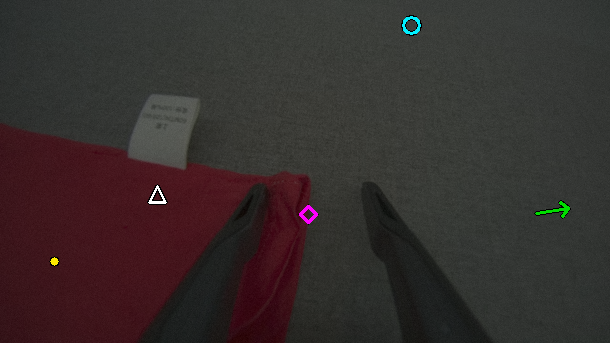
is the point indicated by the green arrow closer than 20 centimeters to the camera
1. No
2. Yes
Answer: 2
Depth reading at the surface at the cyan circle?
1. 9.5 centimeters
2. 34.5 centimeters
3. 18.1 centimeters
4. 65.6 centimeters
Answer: 3
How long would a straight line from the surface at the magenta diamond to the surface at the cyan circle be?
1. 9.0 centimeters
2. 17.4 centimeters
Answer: 2
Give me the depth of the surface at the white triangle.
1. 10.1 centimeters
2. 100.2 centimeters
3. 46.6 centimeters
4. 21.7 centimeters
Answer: 1
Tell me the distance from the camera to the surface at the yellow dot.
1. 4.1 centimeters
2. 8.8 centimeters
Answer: 2
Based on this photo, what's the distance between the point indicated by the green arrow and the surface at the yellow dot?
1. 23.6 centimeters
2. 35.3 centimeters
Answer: 1
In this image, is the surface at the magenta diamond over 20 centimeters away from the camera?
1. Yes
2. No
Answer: 2
